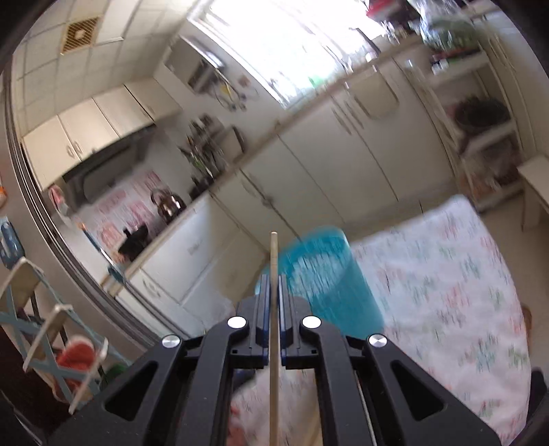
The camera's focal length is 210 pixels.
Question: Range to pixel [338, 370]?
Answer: 2.1 in

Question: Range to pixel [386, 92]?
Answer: 26.6 in

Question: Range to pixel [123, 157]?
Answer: 47.9 in

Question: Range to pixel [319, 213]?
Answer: 51.8 in

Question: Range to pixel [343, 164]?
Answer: 40.7 in

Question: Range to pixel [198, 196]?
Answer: 59.5 in

